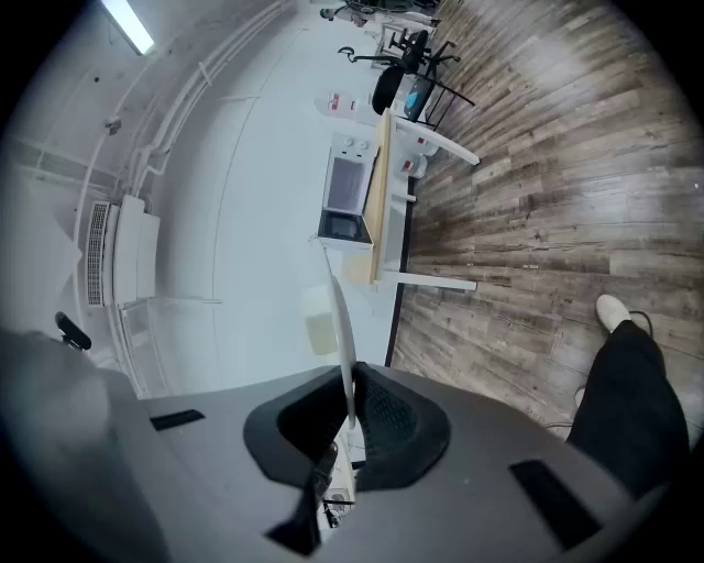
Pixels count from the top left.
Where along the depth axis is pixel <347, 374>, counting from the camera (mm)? That's 90 mm.
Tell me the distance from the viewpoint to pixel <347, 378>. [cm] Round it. 9 cm, roughly.
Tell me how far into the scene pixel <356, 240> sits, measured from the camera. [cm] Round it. The depth is 70 cm.
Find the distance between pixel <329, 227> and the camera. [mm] Roughly 733 mm.
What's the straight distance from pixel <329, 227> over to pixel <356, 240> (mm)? I get 148 mm.
